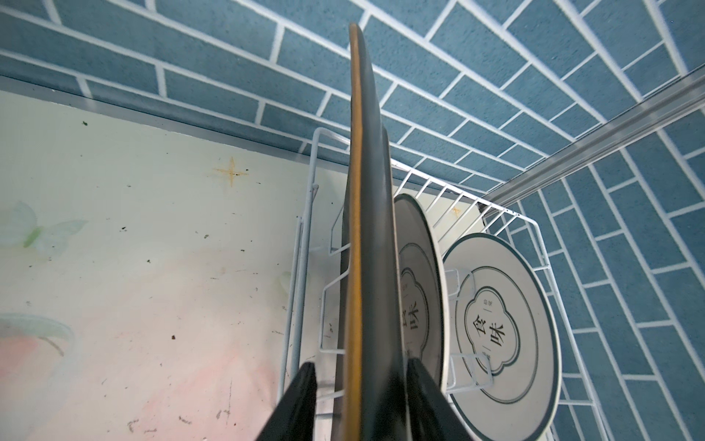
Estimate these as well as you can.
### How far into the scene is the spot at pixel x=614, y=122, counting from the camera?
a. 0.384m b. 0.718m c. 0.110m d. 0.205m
a

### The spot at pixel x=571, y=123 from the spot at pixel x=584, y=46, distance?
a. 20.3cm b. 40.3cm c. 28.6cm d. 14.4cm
d

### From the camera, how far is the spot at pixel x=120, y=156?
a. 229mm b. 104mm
a

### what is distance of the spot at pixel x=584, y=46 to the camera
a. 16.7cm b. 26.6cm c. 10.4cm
b

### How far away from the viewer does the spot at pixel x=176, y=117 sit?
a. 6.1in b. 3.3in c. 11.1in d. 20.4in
c

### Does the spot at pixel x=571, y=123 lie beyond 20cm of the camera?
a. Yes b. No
a

